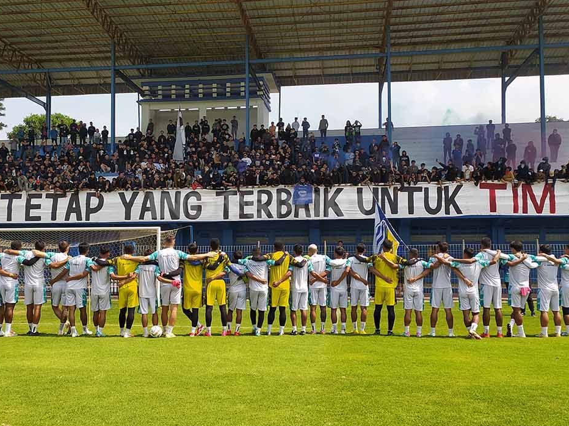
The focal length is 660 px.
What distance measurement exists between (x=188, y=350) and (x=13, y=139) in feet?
91.3

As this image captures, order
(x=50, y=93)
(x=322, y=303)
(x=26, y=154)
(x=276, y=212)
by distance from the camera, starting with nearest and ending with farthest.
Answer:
1. (x=322, y=303)
2. (x=276, y=212)
3. (x=26, y=154)
4. (x=50, y=93)

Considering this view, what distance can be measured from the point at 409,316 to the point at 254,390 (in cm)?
635

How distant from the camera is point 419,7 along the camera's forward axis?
2847 centimetres

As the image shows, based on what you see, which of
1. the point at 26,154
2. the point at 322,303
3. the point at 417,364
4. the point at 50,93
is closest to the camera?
the point at 417,364

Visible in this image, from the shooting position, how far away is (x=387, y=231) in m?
18.7

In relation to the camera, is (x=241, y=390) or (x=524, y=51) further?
(x=524, y=51)

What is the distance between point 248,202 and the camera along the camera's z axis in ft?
82.3

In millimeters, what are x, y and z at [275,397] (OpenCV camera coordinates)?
(-102, 1964, 6947)

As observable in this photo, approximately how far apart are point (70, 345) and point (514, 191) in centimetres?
1816

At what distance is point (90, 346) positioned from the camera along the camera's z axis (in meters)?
10.9

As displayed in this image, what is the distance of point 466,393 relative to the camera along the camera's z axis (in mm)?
7203

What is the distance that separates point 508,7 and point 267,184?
13.3 metres

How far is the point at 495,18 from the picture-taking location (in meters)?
29.9

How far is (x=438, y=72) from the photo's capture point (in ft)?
123

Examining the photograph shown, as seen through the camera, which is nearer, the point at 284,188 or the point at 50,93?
the point at 284,188

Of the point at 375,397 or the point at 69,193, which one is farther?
the point at 69,193

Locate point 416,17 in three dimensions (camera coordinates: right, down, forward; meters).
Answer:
(5.85, -8.70, 29.60)

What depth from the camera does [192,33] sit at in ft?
103

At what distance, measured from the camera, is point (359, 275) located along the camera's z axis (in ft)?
43.6

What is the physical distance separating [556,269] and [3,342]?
10.6 m

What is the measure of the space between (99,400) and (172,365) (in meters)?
2.08

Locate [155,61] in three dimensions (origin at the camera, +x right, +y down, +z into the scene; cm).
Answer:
(-711, -836, 3599)
